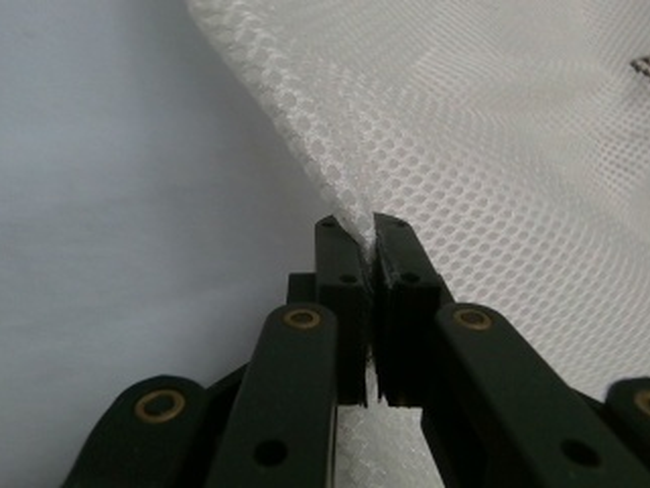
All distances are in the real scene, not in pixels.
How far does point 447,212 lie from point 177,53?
99 millimetres

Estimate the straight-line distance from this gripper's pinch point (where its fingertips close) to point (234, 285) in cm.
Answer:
3.8

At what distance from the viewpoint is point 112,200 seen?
11.6 centimetres

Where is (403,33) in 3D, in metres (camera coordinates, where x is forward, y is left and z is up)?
(0.170, -0.030, 0.081)

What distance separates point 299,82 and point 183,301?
65mm

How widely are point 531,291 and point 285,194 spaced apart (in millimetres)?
96

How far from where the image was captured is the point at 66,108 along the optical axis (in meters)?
0.115

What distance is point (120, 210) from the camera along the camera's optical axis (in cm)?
11.7

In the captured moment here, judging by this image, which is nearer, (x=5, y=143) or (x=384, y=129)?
(x=5, y=143)

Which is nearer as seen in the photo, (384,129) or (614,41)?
(384,129)

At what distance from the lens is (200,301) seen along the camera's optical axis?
0.122 m

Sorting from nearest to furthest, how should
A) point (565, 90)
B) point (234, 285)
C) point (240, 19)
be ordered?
point (240, 19) → point (234, 285) → point (565, 90)

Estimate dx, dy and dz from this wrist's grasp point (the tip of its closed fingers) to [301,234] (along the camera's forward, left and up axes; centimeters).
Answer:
(2.1, 1.5, 0.9)

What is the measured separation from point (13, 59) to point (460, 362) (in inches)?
5.05

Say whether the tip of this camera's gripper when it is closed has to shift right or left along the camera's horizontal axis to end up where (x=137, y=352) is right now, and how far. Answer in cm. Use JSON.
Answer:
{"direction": "left", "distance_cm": 5.6}

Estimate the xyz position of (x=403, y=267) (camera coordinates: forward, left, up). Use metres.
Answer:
(0.084, -0.015, -0.004)

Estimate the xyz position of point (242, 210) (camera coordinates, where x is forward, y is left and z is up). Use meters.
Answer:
(0.135, 0.025, 0.010)

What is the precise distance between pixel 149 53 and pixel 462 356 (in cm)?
12.2

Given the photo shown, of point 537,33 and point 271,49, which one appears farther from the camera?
point 537,33

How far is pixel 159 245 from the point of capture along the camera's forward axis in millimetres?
120

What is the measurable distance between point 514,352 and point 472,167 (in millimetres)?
104

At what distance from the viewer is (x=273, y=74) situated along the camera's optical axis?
0.097 metres

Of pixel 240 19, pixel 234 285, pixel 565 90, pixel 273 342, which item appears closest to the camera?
pixel 273 342

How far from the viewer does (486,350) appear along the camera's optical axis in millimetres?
66

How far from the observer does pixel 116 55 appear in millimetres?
124

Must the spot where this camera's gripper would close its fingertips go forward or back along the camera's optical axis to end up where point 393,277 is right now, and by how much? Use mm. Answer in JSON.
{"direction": "back", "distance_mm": 32}

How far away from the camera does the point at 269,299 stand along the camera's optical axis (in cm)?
13.2
